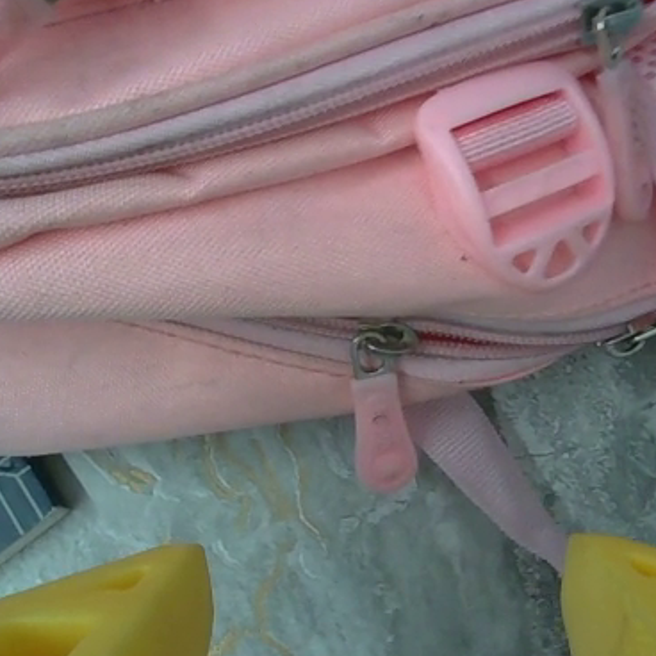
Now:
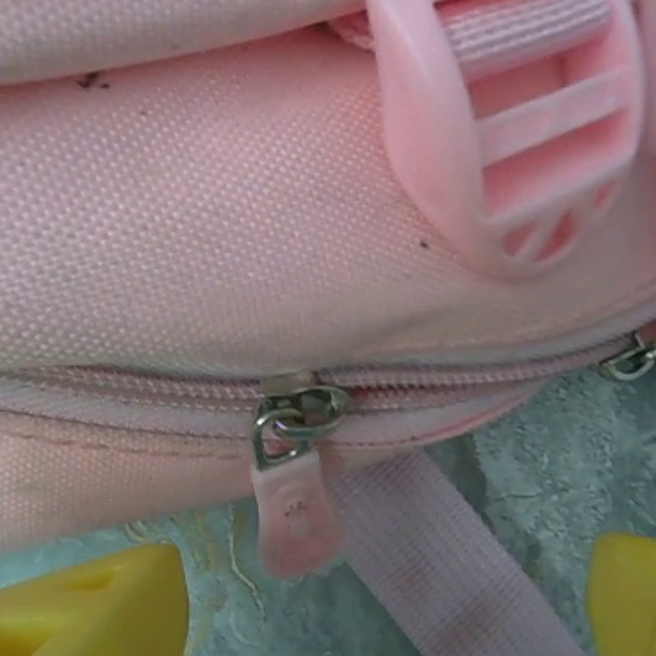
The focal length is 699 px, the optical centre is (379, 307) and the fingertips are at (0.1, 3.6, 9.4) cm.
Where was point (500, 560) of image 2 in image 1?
[526, 497]
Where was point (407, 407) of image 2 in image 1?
[456, 356]
